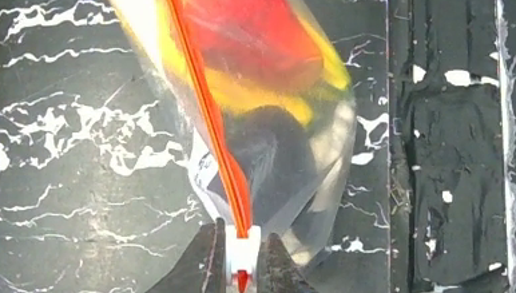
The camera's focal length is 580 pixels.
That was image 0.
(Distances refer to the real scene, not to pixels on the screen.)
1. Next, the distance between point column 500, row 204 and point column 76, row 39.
36.2 cm.
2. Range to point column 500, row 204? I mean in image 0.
39.7 cm.
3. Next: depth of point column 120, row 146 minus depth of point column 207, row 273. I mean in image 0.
35.1 cm.
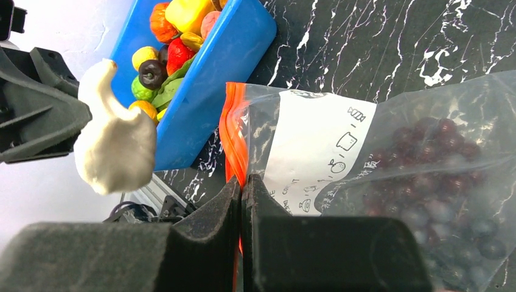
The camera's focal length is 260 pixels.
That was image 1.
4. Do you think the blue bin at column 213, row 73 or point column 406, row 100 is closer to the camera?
Point column 406, row 100.
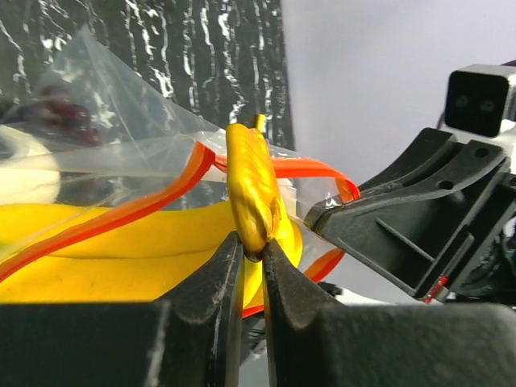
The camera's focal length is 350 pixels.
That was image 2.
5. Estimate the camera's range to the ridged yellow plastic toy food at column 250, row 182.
13.2 cm.
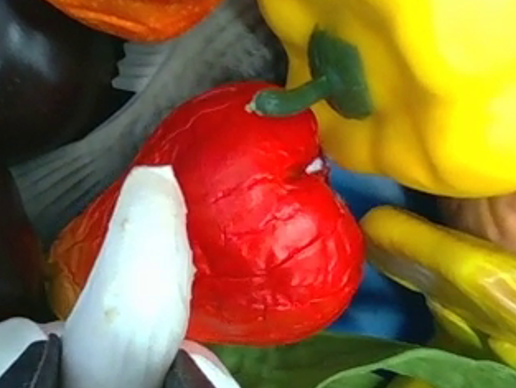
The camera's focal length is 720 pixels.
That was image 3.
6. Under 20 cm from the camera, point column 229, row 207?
Yes.
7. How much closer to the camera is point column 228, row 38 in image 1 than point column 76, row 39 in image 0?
12.9 cm.
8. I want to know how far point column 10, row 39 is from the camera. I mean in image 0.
51.1 cm.
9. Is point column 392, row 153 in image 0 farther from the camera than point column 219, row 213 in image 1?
Yes.
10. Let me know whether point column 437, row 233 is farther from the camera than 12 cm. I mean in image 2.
Yes.
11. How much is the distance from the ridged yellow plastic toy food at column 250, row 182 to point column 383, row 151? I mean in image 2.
67.9 cm.
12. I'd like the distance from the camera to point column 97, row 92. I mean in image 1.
18.5 cm.
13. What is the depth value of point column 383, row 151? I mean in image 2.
74.8 cm.
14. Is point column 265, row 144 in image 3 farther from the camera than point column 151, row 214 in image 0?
No.
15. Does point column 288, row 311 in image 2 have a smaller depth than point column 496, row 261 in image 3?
Yes.
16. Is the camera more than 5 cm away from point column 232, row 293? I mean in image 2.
Yes.
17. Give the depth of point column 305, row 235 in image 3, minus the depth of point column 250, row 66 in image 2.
-48.1 cm.
